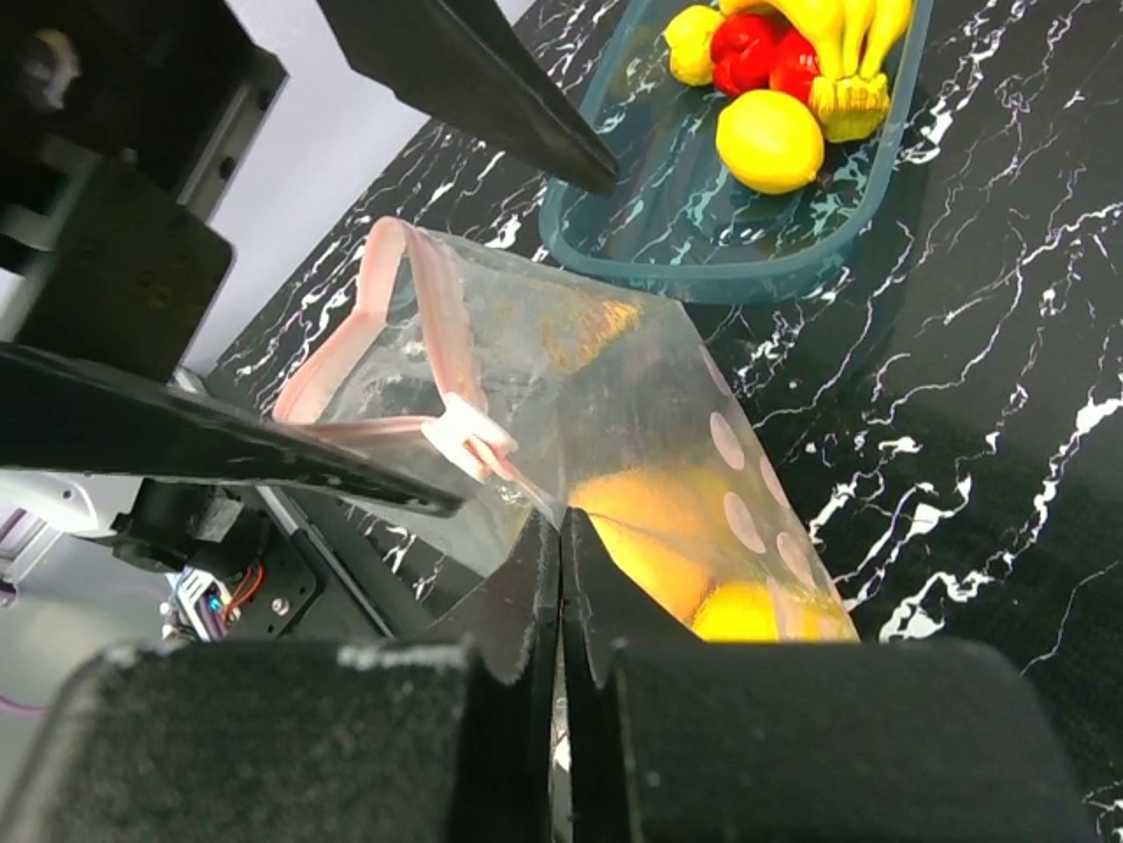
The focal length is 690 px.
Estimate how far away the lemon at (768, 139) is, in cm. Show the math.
Physical size: about 8.2 cm
Edges: (740, 96), (800, 187)
Size in the image = sqrt((800 - 740)^2 + (187 - 96)^2) = 109 px
Depth = focal length * physical size / size in the image = 690 * 8.2 / 109 = 51.9 cm
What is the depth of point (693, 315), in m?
0.53
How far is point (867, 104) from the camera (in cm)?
49.3
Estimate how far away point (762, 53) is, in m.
0.54
